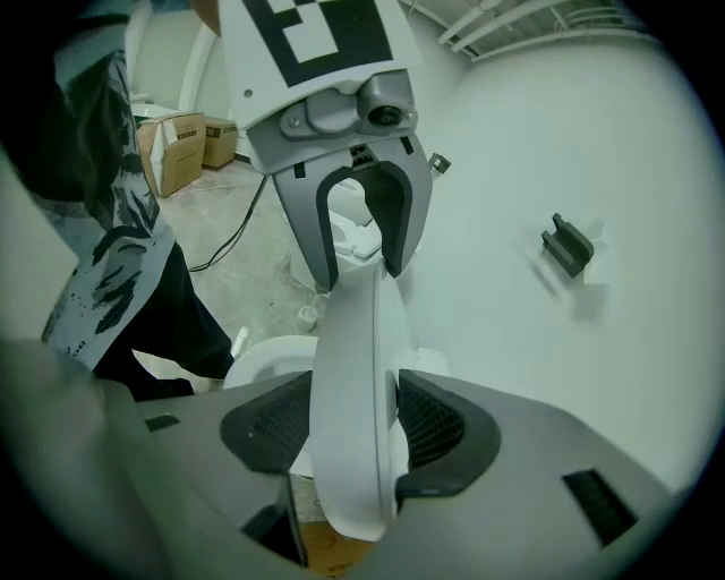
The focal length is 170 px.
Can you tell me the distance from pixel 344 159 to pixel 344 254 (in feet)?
2.567

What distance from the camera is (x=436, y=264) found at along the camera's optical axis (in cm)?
91.5

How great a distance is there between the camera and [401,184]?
0.347ft

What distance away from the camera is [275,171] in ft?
0.253

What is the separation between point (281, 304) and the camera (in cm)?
91.4

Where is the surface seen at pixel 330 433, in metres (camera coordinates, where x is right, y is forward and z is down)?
(-0.015, 0.071, 0.074)

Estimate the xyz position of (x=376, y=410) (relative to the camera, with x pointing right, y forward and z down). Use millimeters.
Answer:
(8, 74, 61)

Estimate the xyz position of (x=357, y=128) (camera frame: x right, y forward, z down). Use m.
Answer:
(-0.001, 0.075, -0.088)

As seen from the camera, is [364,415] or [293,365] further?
[293,365]

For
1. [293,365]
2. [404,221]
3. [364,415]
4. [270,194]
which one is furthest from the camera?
[270,194]

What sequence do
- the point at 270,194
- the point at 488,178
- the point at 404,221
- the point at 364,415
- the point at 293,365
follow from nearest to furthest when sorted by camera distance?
the point at 364,415
the point at 404,221
the point at 293,365
the point at 488,178
the point at 270,194

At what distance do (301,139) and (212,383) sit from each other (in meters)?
0.921

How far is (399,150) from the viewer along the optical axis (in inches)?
3.64

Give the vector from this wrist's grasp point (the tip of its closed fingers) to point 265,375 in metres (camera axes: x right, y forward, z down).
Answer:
(-0.224, 0.256, 0.162)

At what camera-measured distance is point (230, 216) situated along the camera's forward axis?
1.093 meters

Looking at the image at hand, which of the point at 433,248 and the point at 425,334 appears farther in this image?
the point at 433,248

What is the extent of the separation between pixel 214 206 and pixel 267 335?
1198 mm

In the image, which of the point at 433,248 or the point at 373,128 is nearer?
the point at 373,128

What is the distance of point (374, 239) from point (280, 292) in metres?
0.613

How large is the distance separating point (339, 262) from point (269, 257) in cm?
53.6

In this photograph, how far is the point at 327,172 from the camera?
8.8 centimetres

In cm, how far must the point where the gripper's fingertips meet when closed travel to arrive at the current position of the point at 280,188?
11.8

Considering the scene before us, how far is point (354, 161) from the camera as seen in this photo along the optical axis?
10.2 cm

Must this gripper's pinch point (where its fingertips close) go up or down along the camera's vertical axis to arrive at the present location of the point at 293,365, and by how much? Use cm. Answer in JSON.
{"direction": "down", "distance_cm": 15.1}

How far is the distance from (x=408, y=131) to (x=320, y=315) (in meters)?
1.003

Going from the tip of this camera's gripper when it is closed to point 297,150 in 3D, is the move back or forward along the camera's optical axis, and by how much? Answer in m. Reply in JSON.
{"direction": "back", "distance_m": 0.032}

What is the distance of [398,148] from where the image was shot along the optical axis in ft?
0.301
